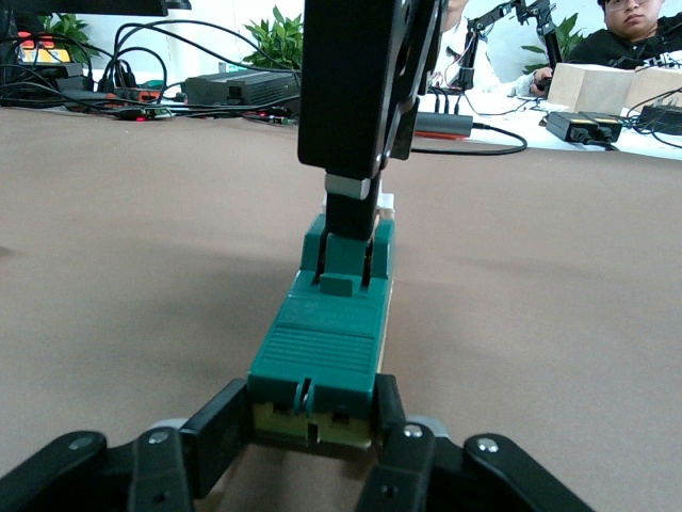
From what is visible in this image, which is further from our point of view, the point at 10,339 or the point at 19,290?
the point at 19,290

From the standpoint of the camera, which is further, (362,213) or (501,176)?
(501,176)

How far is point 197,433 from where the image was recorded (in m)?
0.12

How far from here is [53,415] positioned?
156 mm

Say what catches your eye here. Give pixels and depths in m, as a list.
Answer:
- switch (325, 341): 0.153 m

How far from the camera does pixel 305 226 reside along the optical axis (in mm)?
315

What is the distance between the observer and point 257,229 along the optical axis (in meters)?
0.31

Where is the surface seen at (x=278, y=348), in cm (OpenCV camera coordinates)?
(-2.4, 3.2, 15.0)

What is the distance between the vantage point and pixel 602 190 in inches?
16.43

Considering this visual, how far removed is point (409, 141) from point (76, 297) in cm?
20.6

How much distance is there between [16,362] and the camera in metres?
0.18

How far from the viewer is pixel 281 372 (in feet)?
0.46

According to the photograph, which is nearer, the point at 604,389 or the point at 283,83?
the point at 604,389

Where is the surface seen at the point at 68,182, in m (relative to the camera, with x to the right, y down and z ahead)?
(-0.257, -0.073, 0.382)

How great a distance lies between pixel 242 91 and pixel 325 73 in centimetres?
61.1

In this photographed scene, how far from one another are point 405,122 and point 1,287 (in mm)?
242

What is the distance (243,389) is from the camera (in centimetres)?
14.8

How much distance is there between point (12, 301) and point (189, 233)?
0.365 ft
